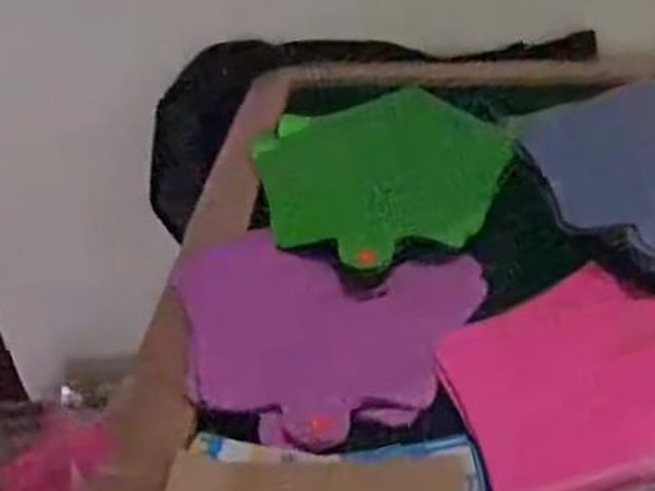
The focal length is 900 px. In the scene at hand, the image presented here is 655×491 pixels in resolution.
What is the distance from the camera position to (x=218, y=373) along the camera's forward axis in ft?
2.128

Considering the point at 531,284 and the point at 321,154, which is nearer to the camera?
the point at 531,284

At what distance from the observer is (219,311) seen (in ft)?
2.294

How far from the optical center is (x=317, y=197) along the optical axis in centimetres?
80.1

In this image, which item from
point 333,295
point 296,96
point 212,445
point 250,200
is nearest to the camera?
point 212,445

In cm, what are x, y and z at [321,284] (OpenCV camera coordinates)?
(-0.4, 3.1, 71.5)

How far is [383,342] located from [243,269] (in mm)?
142

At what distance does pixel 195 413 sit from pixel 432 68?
22.30 inches

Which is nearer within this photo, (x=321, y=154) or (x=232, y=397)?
(x=232, y=397)

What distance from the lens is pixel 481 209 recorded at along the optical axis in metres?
0.779

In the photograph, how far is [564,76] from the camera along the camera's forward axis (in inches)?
40.31

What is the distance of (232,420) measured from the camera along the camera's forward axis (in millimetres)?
618

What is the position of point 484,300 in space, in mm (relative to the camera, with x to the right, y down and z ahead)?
(122, 43, 697)

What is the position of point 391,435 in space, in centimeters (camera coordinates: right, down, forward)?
(4.3, 12.8, 60.8)

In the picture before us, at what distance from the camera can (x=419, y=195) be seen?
785 millimetres

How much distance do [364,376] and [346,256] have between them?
0.123 metres

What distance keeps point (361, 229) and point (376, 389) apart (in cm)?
16.5

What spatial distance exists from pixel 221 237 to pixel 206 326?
11.8cm

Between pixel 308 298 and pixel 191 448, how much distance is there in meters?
0.159

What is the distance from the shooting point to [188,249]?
0.783 m

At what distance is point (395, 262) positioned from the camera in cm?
72.4

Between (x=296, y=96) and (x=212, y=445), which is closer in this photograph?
(x=212, y=445)

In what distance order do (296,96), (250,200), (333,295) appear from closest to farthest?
(333,295) < (250,200) < (296,96)
